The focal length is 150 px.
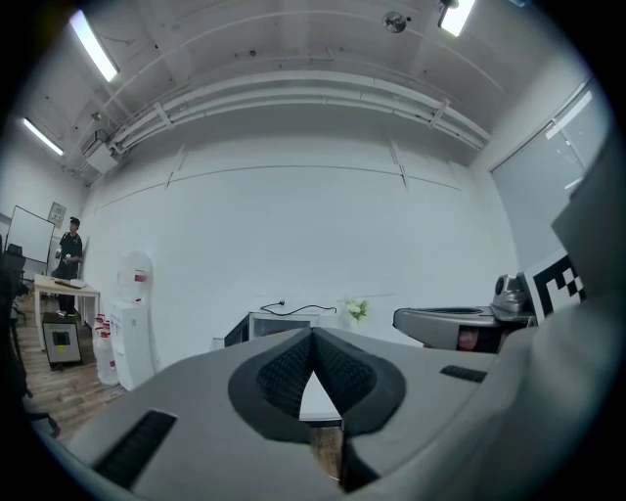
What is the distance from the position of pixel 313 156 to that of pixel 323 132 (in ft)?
1.446

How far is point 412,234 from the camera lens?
3.782 ft

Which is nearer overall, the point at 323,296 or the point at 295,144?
the point at 323,296

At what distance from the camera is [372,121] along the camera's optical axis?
5.036ft

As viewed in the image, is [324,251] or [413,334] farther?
[324,251]

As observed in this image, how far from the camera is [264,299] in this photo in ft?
3.264

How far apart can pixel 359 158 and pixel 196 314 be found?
208.4 cm

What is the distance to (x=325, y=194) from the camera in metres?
1.215

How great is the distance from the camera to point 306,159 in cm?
131.3

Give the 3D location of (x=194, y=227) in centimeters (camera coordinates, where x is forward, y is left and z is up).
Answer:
(112.9, 110.1, 21.2)

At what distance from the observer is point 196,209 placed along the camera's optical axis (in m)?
1.170

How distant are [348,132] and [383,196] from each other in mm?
949

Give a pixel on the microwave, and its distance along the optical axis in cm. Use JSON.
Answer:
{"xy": [277, 324], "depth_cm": 73.2}

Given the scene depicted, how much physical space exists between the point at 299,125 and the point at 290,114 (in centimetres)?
32.2

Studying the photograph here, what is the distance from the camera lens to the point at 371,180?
126.9 cm

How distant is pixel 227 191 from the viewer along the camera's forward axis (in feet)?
3.981

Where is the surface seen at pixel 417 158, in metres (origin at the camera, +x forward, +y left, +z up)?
(1.397, -1.241, 1.120)
